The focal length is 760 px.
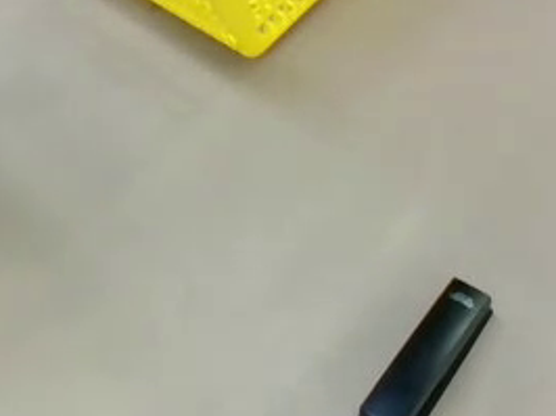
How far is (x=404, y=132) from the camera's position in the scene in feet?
1.87

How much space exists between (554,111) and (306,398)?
0.896 ft

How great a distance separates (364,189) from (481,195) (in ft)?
0.29

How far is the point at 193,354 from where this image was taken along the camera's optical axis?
55.7cm

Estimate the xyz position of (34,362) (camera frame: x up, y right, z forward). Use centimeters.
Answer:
(-12.8, -20.3, 60.5)

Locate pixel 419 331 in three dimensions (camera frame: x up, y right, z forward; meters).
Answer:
(-0.074, 0.087, 0.457)

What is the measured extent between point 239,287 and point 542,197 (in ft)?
0.76

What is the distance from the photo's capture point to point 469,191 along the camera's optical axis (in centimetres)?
53.2

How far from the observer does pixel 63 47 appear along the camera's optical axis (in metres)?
0.76

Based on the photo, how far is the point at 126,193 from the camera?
64.3 centimetres

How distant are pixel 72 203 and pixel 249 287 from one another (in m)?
0.20

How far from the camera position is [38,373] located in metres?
0.60

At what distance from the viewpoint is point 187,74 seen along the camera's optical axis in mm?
676

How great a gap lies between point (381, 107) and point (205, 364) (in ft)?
0.78

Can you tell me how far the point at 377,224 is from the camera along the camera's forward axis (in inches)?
21.53

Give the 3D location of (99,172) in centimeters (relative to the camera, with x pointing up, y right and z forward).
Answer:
(3.3, -15.8, 66.5)

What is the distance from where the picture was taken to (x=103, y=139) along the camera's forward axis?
2.234 feet

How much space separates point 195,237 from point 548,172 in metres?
0.27
